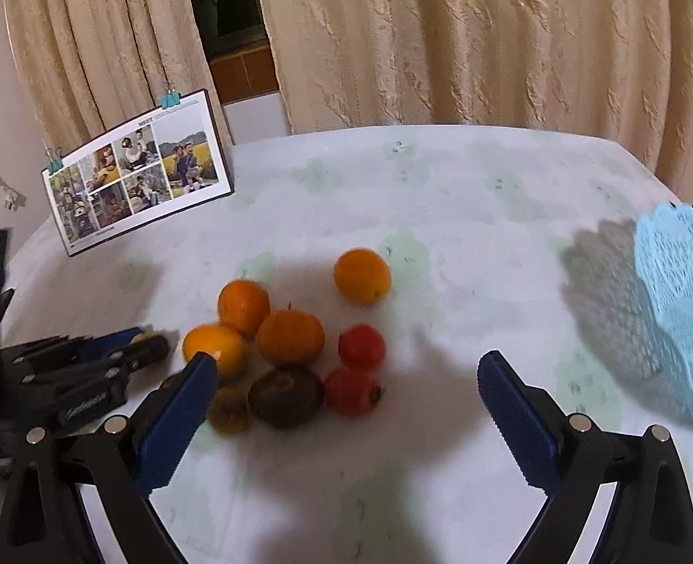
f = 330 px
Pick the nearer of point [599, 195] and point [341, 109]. point [599, 195]
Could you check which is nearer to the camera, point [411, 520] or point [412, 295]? point [411, 520]
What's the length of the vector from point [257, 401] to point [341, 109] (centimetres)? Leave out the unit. 62.8
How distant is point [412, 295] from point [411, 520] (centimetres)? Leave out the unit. 14.6
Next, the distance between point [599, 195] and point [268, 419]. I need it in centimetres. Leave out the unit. 38.0
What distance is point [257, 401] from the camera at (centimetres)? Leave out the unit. 16.2
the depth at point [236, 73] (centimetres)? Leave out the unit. 60.9
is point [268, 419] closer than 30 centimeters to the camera Yes
